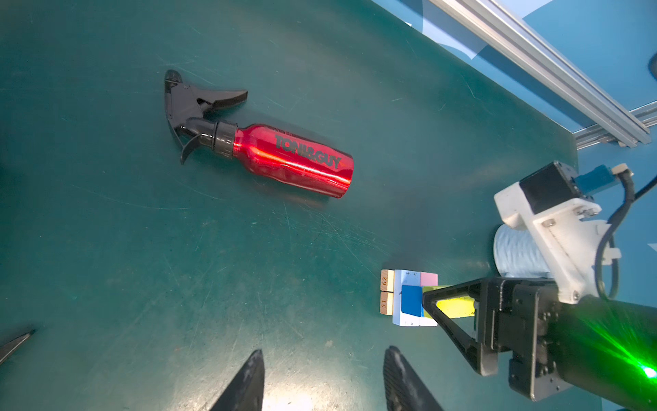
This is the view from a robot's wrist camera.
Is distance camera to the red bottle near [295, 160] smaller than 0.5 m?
Yes.

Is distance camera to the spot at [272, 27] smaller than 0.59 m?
Yes.

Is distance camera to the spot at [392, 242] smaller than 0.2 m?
No.

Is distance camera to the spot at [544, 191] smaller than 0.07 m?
No.

